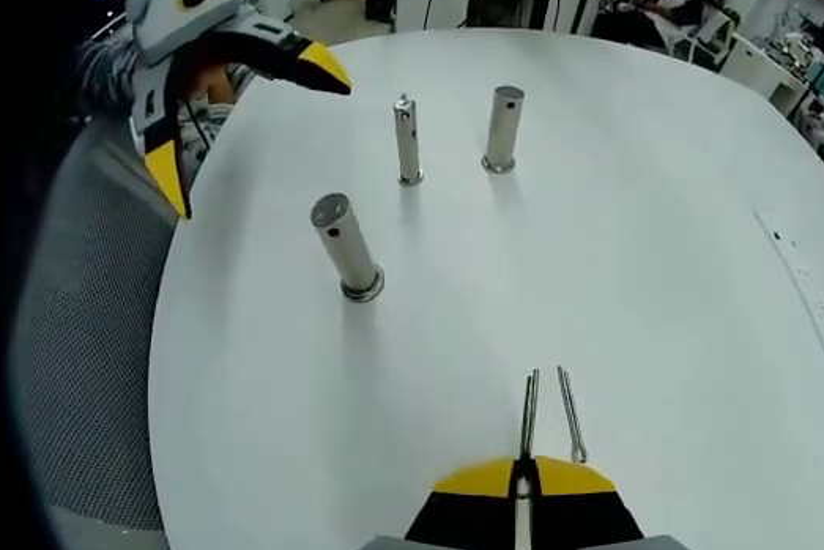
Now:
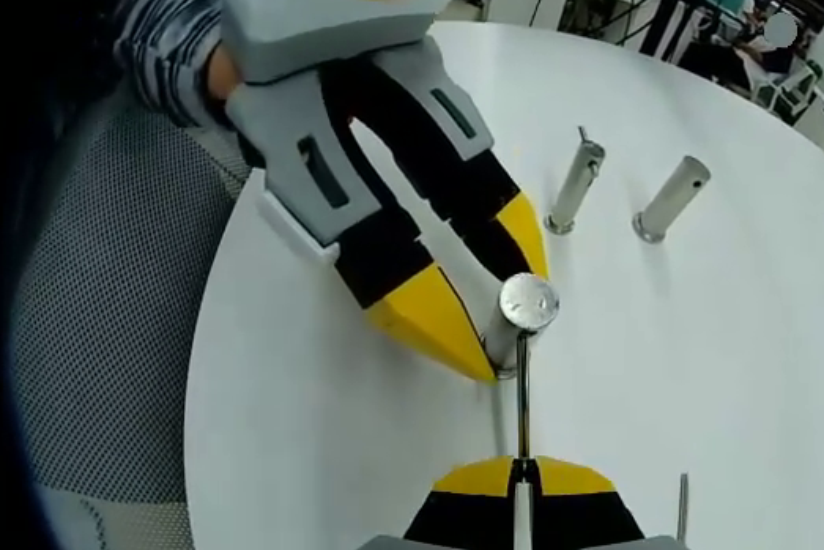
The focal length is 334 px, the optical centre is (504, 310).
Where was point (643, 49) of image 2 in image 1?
[531, 25]
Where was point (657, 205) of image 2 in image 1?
[492, 139]
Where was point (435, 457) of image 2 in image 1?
[313, 374]
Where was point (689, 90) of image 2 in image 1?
[567, 49]
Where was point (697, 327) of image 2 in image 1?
[555, 234]
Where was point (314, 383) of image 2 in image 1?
[230, 336]
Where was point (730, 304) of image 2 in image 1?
[597, 212]
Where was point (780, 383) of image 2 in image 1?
[679, 278]
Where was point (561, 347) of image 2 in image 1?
[411, 269]
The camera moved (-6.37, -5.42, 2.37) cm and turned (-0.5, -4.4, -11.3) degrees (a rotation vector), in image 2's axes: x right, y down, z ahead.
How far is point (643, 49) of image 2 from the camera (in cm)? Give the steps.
Same point in image 1: (531, 25)
Lens distortion: too large to triangulate
Depth by eye: about 52.2 cm
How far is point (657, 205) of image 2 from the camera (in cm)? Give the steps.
Same point in image 1: (492, 139)
Lens distortion: too large to triangulate
Depth by eye: about 18.9 cm
